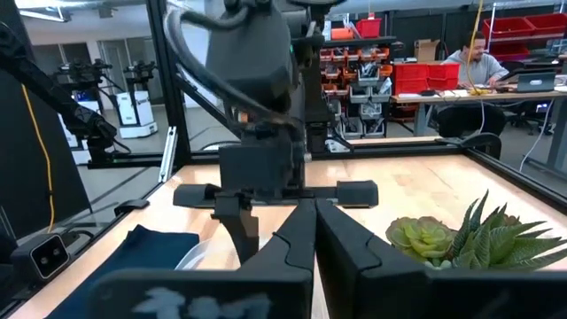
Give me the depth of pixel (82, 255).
Maybe 0.411m.
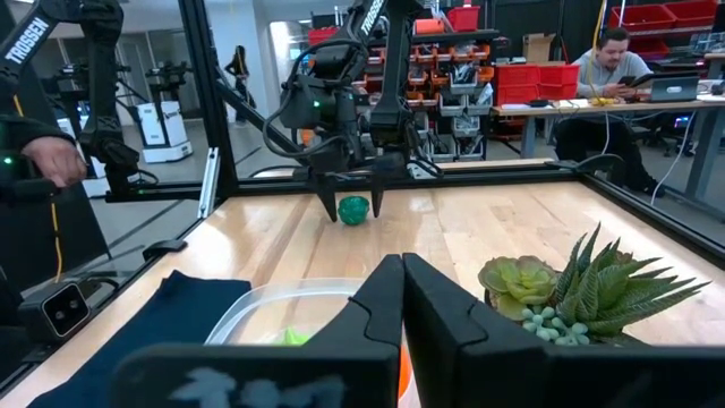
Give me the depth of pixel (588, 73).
Maybe 2.231m.
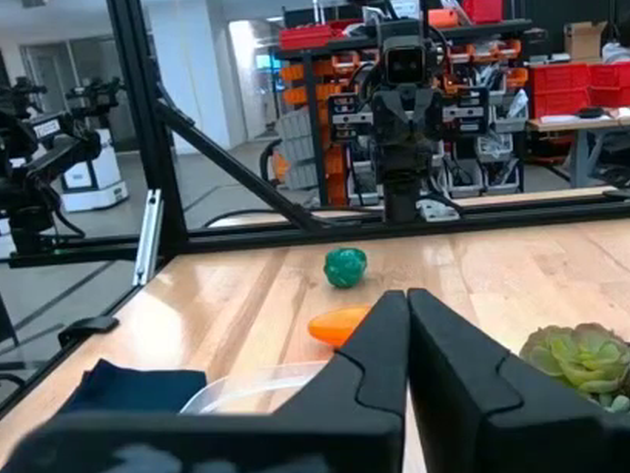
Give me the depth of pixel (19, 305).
Maybe 2.580m.
